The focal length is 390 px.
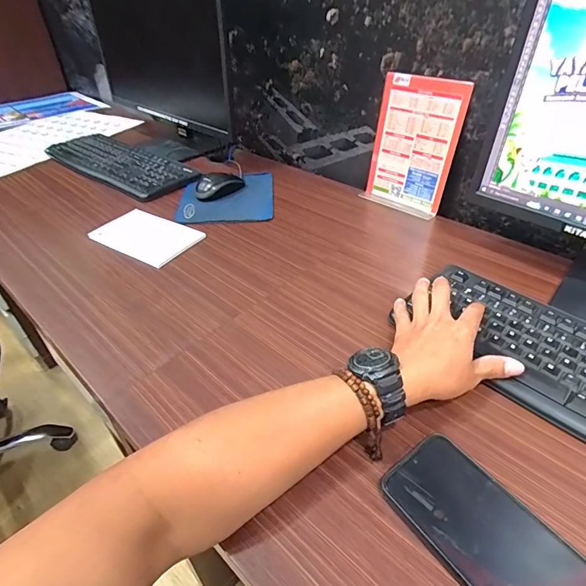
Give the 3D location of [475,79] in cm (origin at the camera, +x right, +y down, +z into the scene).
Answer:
(27.5, -32.1, 58.0)

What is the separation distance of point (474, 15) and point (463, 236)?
313 mm

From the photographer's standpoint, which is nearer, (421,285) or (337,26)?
(421,285)

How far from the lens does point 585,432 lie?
1.158 ft

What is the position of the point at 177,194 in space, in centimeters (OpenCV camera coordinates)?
(-24.0, -20.6, 80.5)

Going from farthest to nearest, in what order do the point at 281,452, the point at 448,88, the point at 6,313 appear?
the point at 6,313 → the point at 448,88 → the point at 281,452

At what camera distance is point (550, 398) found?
1.226 feet

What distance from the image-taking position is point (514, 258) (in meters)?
0.58

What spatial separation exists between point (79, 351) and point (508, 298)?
1.759 ft

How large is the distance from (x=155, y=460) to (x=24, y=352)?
1.48m

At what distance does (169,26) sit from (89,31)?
514mm

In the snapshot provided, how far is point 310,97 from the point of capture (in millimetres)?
808

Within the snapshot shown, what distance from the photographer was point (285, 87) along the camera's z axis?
0.84 m

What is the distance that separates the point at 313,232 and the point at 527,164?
1.074ft

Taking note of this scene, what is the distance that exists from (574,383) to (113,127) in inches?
50.07

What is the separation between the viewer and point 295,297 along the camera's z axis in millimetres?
528

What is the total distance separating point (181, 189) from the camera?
809 mm

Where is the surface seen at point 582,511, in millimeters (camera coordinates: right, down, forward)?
(234, 177, 312)

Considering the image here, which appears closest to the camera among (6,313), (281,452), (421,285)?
(281,452)

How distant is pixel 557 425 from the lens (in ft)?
1.20

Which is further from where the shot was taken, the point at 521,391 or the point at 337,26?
the point at 337,26

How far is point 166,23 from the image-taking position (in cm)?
110.7

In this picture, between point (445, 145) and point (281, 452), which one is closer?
point (281, 452)
